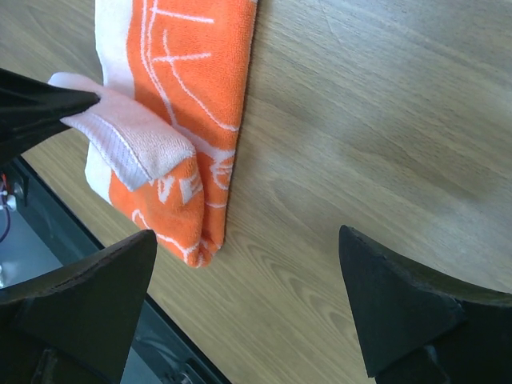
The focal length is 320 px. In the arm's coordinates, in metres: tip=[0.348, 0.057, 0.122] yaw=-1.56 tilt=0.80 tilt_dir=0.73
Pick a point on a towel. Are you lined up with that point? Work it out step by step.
Towel: pixel (192, 72)
Where the gripper would land if it went straight down: (325, 187)
Gap right in the picture ≈ -0.105 m
Gap up in the picture ≈ 0.081 m
Picture right, in the arm's axes = (cos(yaw), sin(yaw)) = (cos(-1.56), sin(-1.56)) = (0.011, -1.000)
Picture up, in the arm's axes = (-sin(yaw), cos(yaw)) = (1.000, 0.011)
Move = gap right × picture right + gap up × picture up = -0.105 × (0.011, -1.000) + 0.081 × (1.000, 0.011) = (0.080, 0.106) m
Goal = tip + move = (0.348, 0.057) + (0.080, 0.106) = (0.428, 0.163) m
Length of the move = √(0.080² + 0.106²) = 0.133 m
Lined up (within 0.02 m)? 0.133 ≥ 0.02, so no
